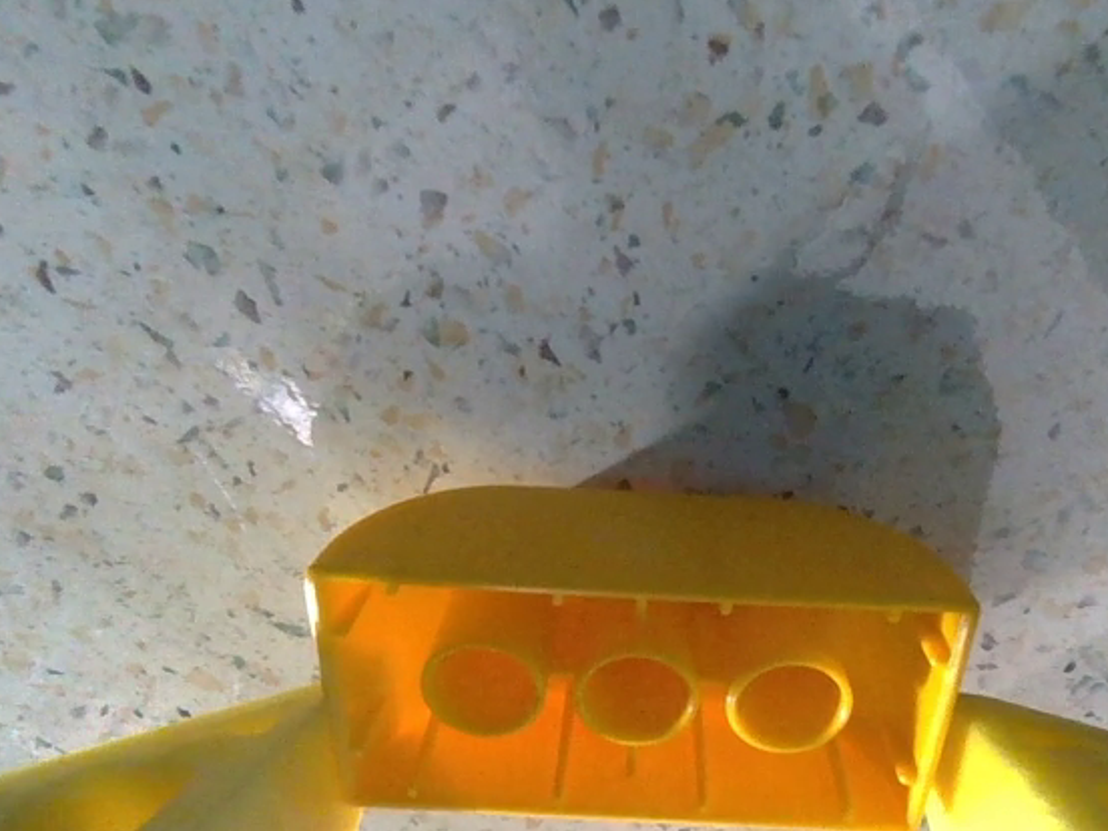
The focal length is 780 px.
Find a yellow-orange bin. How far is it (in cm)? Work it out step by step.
Location: (540, 651)
Edges: (319, 639), (960, 673)
Span in pixels = sqrt((960 - 319)**2 + (673 - 639)**2) = 642 px
Real span ~ 6.3 cm
Distance = focal length * real span / span in pixels = 780 * 6.3 / 642 = 7.7 cm
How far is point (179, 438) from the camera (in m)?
0.094
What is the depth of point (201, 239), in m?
0.084
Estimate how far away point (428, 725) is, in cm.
9.0
